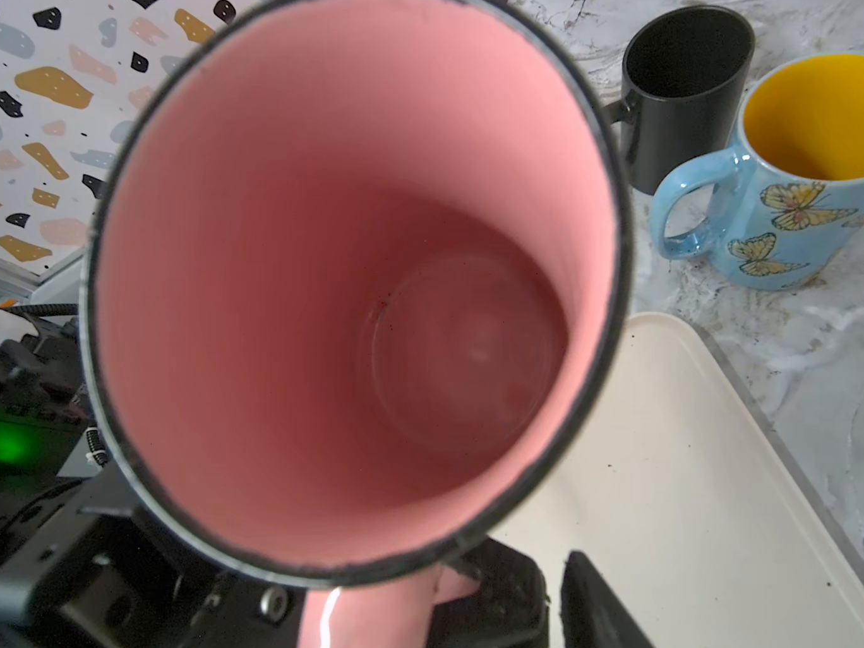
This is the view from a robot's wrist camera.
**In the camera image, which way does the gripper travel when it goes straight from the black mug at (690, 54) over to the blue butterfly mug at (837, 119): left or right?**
right

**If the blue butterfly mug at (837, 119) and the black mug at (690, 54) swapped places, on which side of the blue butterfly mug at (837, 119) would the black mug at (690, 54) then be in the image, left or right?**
right

